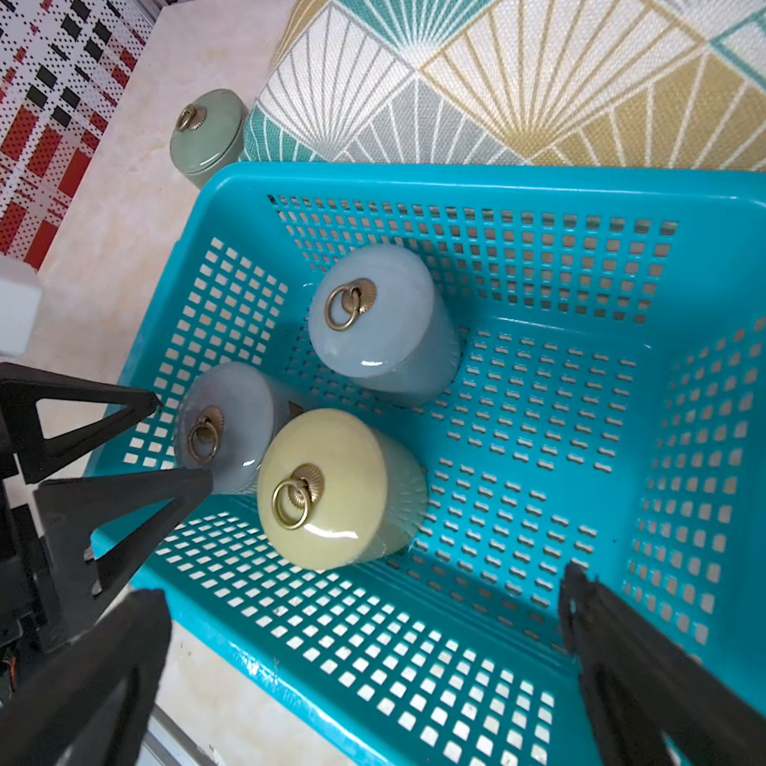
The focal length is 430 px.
Should a hand pushing the green canister at pixel (207, 139) toward the gripper rest on its right side, camera's view?

no

When listing objects in order starting from the image's right edge, does the green canister at pixel (207, 139) come after or before the gripper?

after

